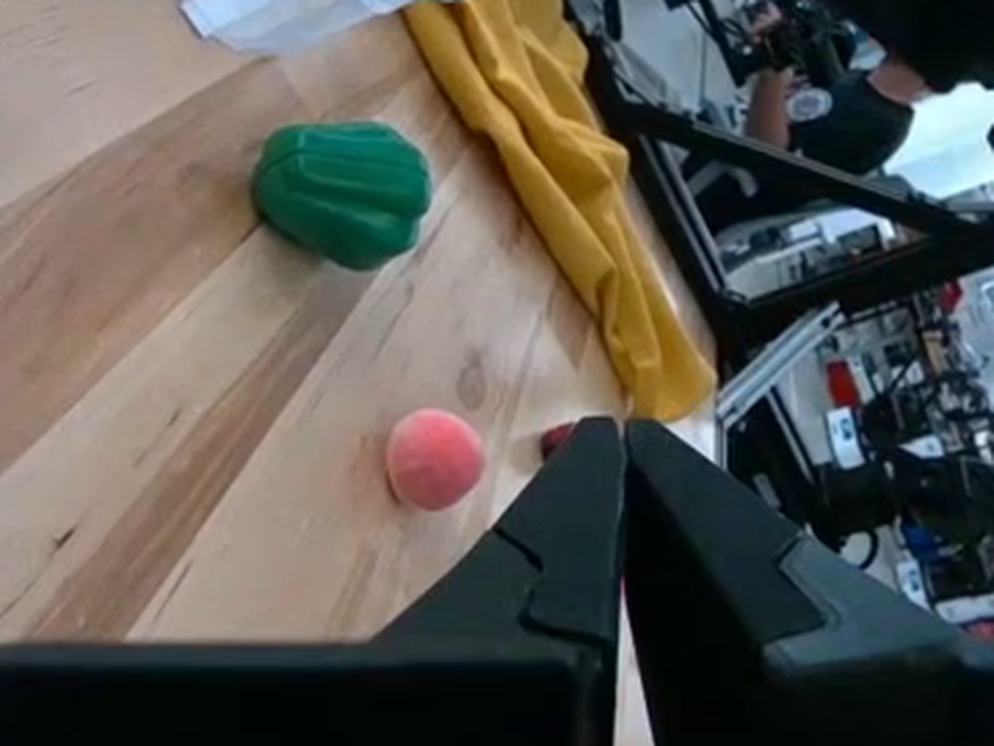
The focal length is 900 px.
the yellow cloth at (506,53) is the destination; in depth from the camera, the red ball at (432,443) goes farther
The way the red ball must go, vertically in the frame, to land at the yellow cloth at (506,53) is up.
